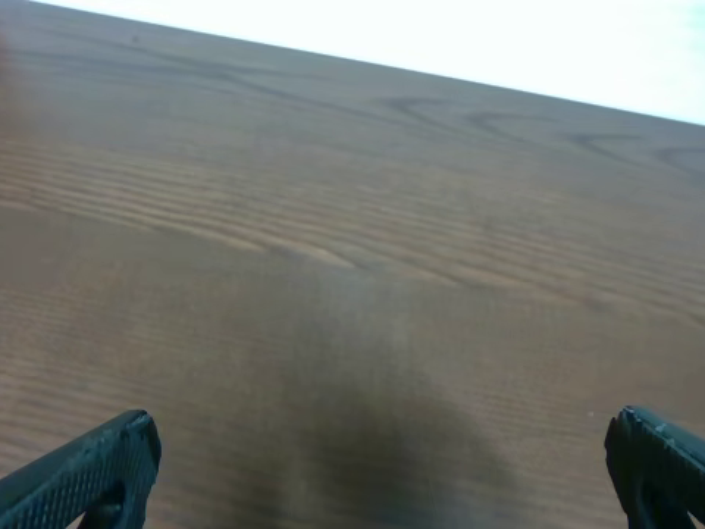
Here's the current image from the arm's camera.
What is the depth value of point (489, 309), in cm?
around 30.7 centimeters
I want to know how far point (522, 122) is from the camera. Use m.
around 0.506 meters
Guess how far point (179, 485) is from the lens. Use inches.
around 8.5 inches
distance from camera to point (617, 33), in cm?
around 50.7 centimeters
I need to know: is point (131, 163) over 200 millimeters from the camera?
yes
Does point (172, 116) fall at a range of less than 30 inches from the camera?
yes
